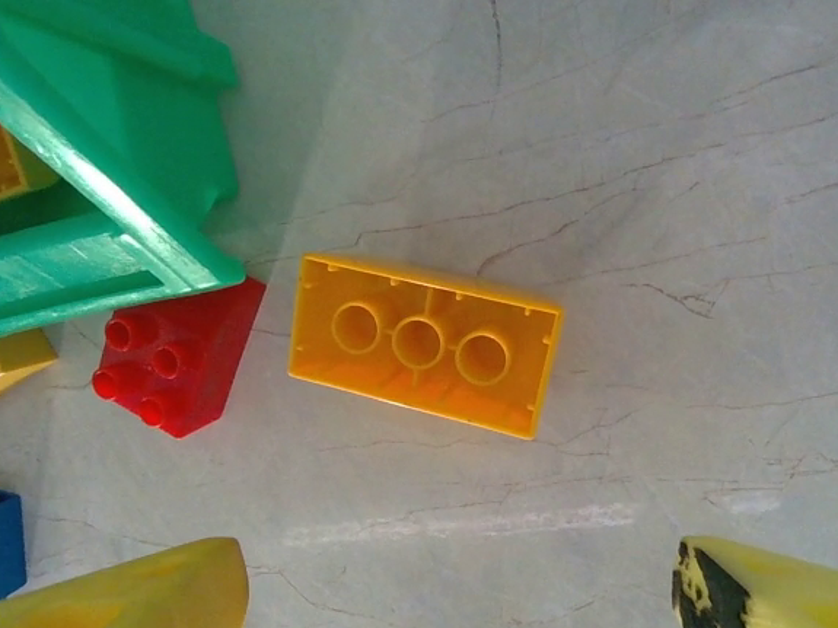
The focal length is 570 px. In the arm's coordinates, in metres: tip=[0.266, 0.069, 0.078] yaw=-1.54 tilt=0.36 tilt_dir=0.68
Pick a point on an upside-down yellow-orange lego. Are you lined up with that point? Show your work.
Upside-down yellow-orange lego: pixel (424, 346)
Spot straight below the gripper: (512, 436)
Offset right in the picture ≈ -0.018 m
Offset up in the picture ≈ 0.028 m
Picture right, in the arm's axes = (cos(yaw), sin(yaw)) = (cos(-1.54), sin(-1.54)) = (0.031, -1.000)
Picture up, in the arm's axes = (-sin(yaw), cos(yaw)) = (1.000, 0.031)
Move = offset right * picture right + offset up * picture up = -0.018 * (0.031, -1.000) + 0.028 * (1.000, 0.031) = (0.027, 0.019) m
Goal = tip + move = (0.266, 0.069) + (0.027, 0.019) = (0.293, 0.088) m
Distance to move = sqrt(0.027^2 + 0.019^2) = 0.033 m
Lined up (within 0.02 m)? 0.033 >= 0.02, so no
